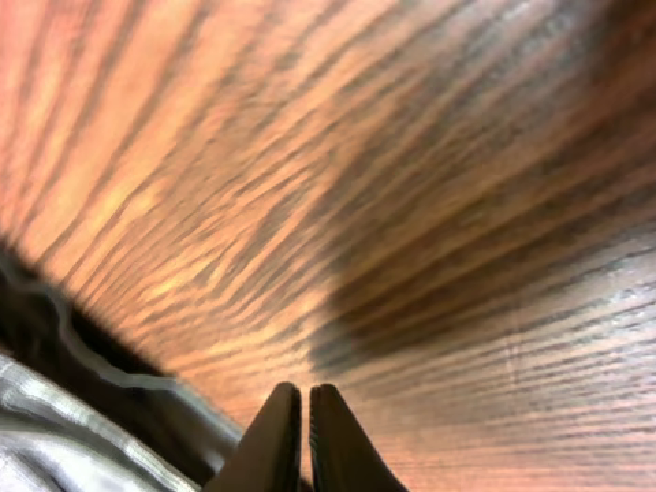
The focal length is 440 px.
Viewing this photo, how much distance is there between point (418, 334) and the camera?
3.25 inches

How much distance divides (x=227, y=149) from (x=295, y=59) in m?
0.021

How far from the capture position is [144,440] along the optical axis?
0.156 metres

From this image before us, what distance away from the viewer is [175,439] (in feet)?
0.512

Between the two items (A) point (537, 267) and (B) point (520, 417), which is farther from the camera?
(B) point (520, 417)

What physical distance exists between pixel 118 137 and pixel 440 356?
74 millimetres

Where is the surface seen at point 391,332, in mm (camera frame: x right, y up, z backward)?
(12, -17, -85)

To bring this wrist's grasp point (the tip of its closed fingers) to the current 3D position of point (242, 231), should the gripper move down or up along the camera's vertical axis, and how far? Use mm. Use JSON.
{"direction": "up", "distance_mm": 37}

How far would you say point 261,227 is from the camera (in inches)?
3.23

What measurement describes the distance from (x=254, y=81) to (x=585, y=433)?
0.270ft

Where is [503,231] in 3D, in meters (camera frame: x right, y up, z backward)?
(0.024, 0.002, -0.062)

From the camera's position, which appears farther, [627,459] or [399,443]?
[399,443]

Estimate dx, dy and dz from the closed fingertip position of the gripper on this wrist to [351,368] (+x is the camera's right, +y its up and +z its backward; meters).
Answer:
(0.011, 0.007, -0.004)

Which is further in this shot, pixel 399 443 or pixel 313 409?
pixel 399 443

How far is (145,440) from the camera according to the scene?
156 mm

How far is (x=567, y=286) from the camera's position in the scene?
0.064 m

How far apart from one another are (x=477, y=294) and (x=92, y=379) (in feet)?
0.465

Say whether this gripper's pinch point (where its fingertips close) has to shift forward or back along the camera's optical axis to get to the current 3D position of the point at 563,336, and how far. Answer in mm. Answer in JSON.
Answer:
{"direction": "back", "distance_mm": 25}

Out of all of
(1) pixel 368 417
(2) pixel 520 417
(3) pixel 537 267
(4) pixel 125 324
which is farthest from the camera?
(4) pixel 125 324

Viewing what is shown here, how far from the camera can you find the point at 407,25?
0.051 meters

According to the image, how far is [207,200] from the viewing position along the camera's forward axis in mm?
84

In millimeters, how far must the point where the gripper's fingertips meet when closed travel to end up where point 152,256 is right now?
50

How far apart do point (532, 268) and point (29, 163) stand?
0.361 feet

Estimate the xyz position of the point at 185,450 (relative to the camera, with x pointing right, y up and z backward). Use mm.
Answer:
(-52, -74, -156)

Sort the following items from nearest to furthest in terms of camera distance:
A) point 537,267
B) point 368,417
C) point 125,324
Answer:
point 537,267 < point 368,417 < point 125,324

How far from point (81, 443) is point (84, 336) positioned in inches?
1.60

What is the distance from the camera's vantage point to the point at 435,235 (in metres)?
0.067
